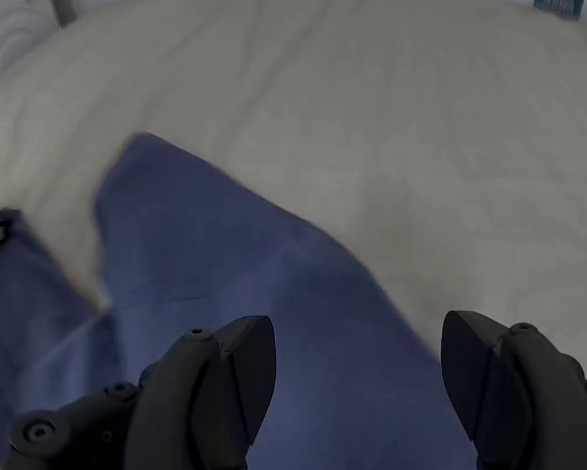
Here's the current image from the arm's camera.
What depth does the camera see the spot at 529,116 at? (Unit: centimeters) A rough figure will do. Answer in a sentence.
It's roughly 25 cm from the lens.
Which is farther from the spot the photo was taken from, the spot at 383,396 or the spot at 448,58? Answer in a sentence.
The spot at 448,58 is more distant.
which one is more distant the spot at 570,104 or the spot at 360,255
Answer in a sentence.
The spot at 570,104 is more distant.
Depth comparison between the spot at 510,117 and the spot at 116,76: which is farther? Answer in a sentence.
The spot at 116,76 is farther.
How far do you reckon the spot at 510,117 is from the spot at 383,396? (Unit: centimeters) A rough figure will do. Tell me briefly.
30 cm or so.
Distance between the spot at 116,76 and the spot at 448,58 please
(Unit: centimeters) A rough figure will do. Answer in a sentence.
I'd say 49 cm.
